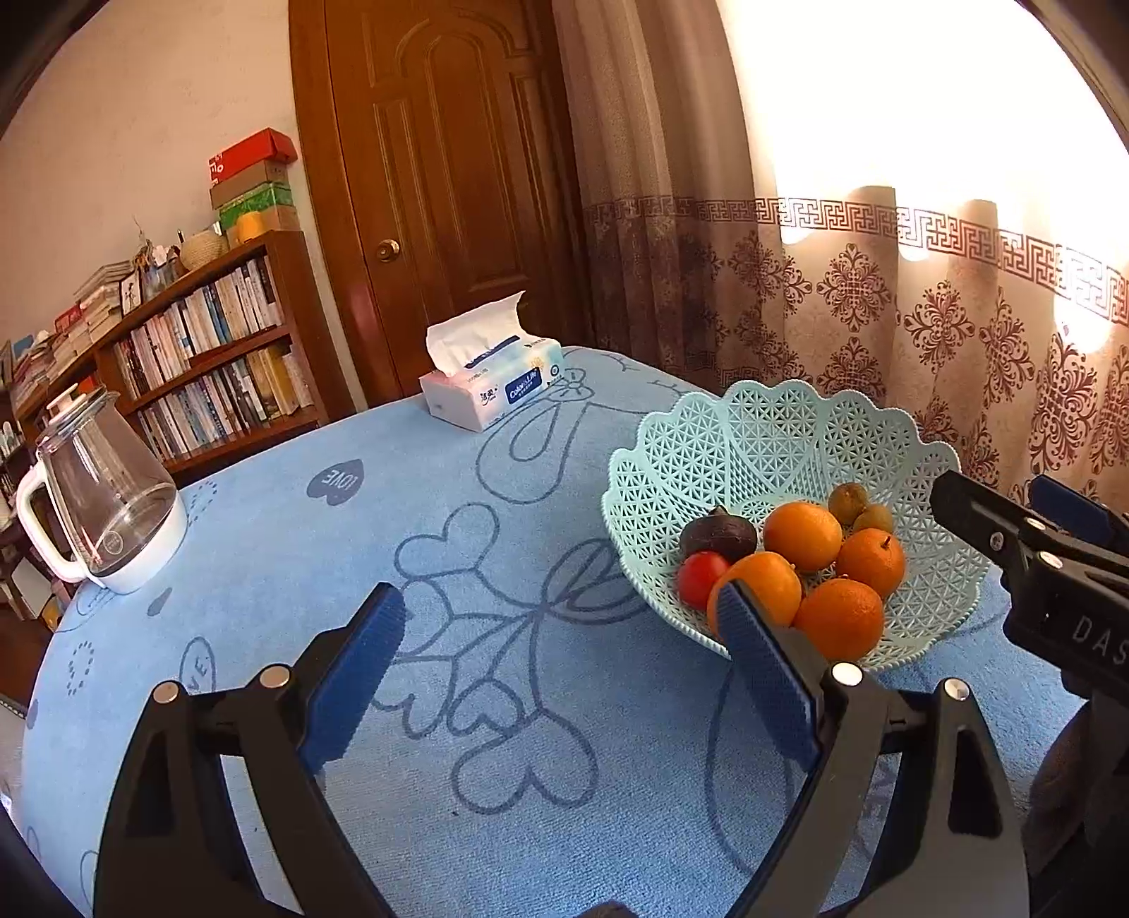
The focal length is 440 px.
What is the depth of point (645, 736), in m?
0.15
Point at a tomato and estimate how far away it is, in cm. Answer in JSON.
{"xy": [698, 576], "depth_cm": 18.4}
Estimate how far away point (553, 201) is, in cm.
115.1
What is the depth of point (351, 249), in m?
1.09
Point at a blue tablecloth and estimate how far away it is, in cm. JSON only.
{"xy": [438, 536], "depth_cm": 28.3}
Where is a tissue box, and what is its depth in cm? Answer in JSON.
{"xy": [493, 385], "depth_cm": 39.8}
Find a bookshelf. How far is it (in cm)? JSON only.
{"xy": [205, 347], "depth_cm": 94.1}
